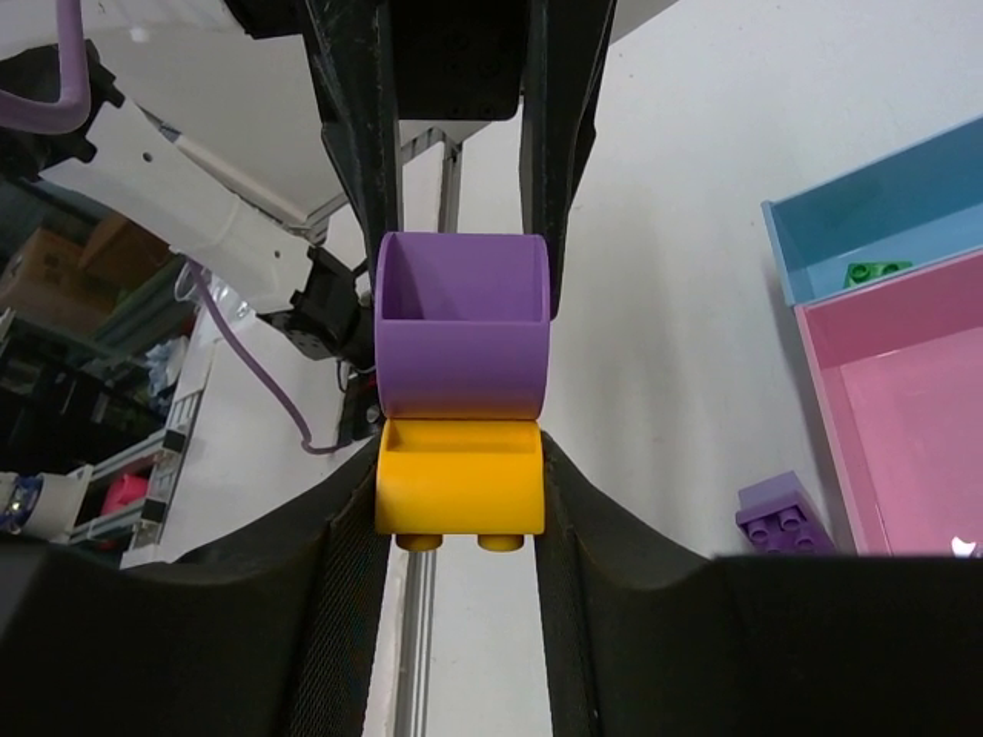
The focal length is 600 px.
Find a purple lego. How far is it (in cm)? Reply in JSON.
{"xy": [787, 515], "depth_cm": 29.1}
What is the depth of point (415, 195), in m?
0.752
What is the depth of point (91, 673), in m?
0.039
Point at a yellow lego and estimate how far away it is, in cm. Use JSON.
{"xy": [458, 479], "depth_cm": 11.2}
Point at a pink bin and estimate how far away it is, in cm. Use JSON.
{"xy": [906, 415], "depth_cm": 32.1}
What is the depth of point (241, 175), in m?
0.866
